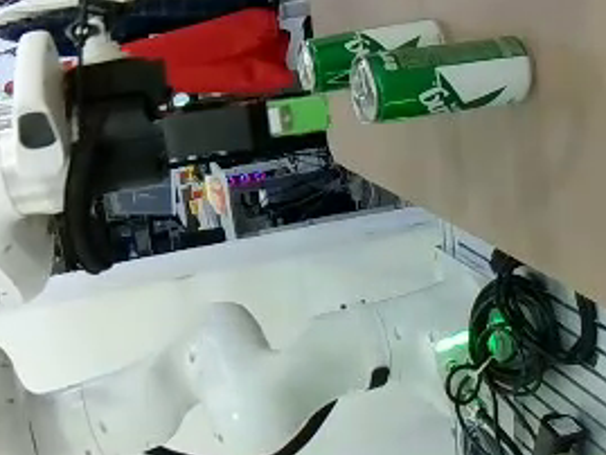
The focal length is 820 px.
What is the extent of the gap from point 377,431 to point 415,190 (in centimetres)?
142.3

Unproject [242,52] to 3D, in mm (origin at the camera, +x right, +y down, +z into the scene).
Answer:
(-157, -440, 2012)

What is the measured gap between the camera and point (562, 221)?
1.962 ft

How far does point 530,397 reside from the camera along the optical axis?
991 mm

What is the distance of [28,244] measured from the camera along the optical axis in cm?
56.8

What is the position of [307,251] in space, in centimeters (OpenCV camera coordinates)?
(1.1, 6.4, 220.4)

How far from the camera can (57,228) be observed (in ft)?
1.956

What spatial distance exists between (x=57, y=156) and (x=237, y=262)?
5.505ft

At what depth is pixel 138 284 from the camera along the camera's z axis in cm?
208.1

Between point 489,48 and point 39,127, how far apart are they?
332 mm

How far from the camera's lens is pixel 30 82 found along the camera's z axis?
482 mm

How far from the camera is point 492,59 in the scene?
578 millimetres

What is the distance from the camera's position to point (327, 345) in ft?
3.362

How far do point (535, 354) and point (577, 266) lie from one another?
37.2 centimetres

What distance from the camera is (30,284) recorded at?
1.909 ft

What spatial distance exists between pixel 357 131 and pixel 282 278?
1.191 meters

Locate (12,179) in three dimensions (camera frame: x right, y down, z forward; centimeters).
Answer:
(-19.2, -3.2, 51.2)
